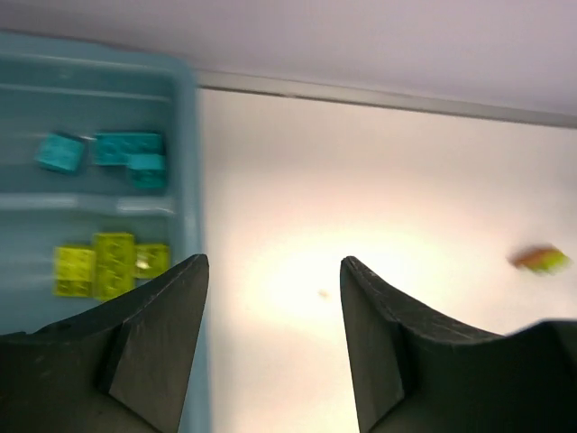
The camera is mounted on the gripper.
In the photo, does the adjoining lime brick at [153, 256] appear to the left of the hand? Yes or no?
Yes.

Along the tool's pointing axis, how far past the tip is the adjoining lime brick at [153, 256] (mm)? Digits only.
114

